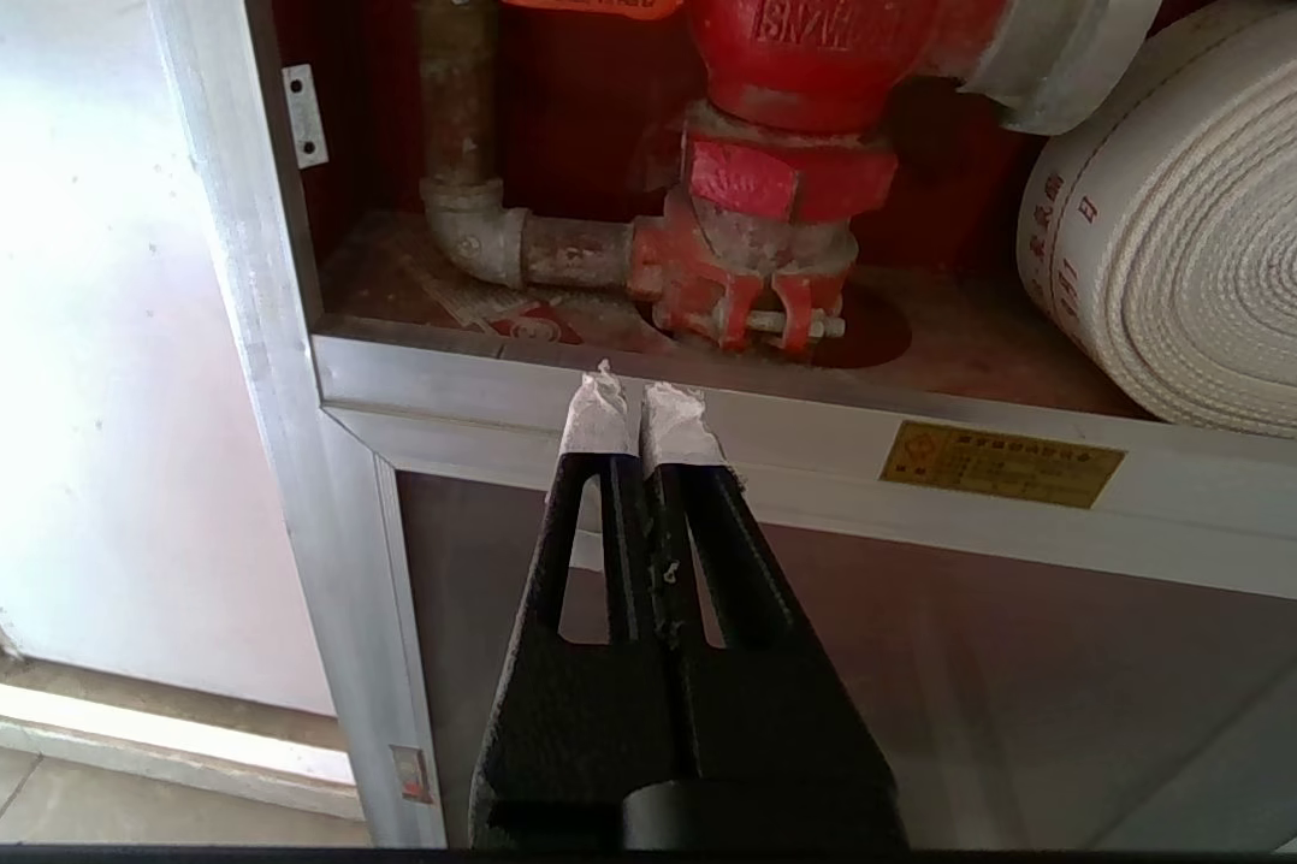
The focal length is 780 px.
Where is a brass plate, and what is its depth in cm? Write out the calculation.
Position in the image: (1000, 463)
Edges: (890, 450), (1109, 480)
Size in pixels = sqrt((1109 - 890)**2 + (480 - 450)**2) = 221 px
Real size ~ 9.0 cm
Depth = focal length * real size / size in pixels = 780 * 9.0 / 221 = 31.8 cm
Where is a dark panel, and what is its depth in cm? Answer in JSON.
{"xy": [1000, 674], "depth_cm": 41.4}
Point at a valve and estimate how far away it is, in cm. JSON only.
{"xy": [793, 72], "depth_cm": 29.0}
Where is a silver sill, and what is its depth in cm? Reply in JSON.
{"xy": [469, 385], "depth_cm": 35.7}
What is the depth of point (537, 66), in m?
0.42
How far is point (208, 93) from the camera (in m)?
0.29
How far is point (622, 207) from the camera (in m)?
0.45
